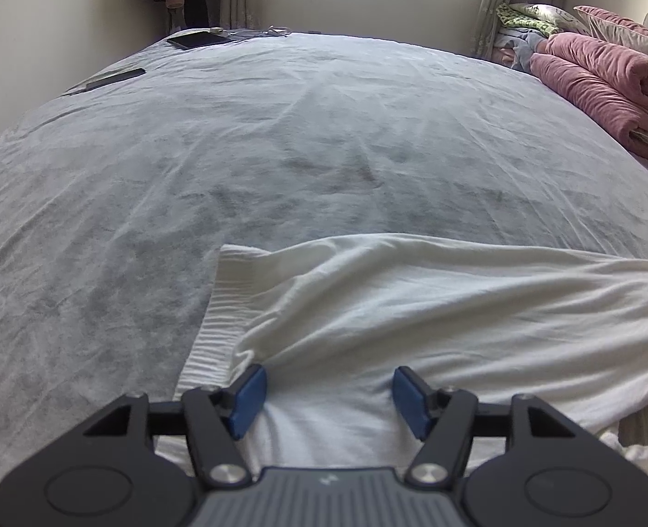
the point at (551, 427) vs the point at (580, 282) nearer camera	point at (551, 427)
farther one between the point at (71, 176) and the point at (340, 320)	point at (71, 176)
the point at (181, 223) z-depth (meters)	0.241
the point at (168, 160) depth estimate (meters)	0.316
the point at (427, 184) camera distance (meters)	0.302
